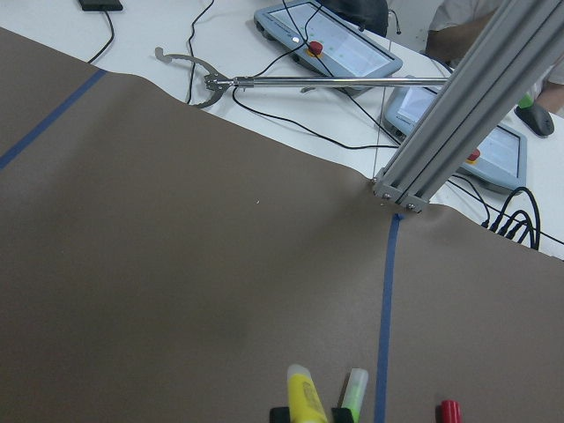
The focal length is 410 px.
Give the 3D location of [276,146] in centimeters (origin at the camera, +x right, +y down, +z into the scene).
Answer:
(-0.7, -8.4, 51.7)

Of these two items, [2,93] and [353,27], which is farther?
[353,27]

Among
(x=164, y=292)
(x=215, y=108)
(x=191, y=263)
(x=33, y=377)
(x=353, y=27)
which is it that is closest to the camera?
(x=33, y=377)

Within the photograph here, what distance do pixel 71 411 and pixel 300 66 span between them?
0.75m

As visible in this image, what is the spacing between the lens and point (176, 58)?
28.94 inches

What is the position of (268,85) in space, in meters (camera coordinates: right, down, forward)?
(-0.025, -0.232, 0.738)

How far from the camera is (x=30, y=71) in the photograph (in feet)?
1.53

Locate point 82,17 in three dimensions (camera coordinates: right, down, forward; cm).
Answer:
(-36.1, -35.5, 73.8)

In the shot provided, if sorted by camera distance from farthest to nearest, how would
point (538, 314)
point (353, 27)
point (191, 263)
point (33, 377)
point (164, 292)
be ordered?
point (353, 27) → point (538, 314) → point (191, 263) → point (164, 292) → point (33, 377)

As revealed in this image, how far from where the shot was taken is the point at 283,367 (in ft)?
1.14

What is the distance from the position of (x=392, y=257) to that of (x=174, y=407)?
275mm

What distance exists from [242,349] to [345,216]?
204 millimetres

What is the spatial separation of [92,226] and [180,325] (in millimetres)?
124

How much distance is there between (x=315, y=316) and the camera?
1.268ft

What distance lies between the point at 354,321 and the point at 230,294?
0.12 m

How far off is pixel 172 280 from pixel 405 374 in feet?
0.76

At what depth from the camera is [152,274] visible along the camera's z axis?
14.26 inches

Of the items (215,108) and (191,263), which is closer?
(191,263)

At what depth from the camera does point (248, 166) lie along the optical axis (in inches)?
18.91

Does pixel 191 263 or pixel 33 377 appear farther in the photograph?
pixel 191 263

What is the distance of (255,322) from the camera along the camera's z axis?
0.36 meters

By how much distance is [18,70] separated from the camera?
0.46 meters

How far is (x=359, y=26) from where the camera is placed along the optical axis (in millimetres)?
1079
